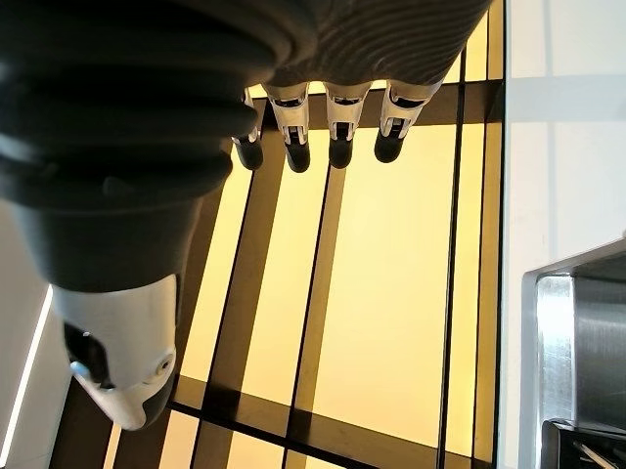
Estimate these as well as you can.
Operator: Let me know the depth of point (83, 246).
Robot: 6.9 centimeters
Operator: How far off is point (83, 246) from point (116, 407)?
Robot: 7.0 centimeters
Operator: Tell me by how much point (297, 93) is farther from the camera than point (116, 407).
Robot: 2.6 centimeters
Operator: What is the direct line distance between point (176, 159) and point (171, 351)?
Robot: 7.7 centimeters
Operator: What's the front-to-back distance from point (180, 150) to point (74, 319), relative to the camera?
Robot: 2.7 centimeters
